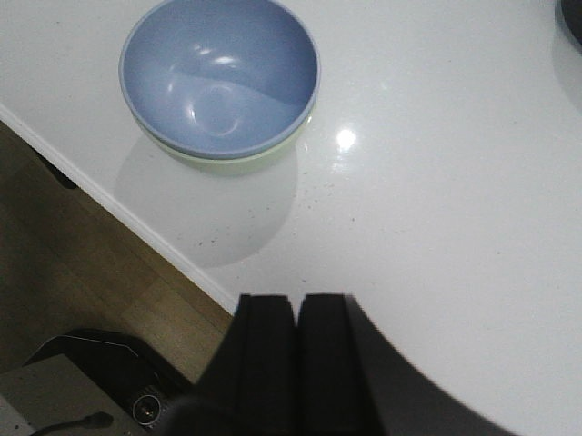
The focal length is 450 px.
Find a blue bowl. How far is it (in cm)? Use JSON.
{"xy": [219, 74], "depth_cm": 36.1}
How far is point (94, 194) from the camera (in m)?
0.344
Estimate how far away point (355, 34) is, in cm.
41.6
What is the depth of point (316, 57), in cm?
31.2
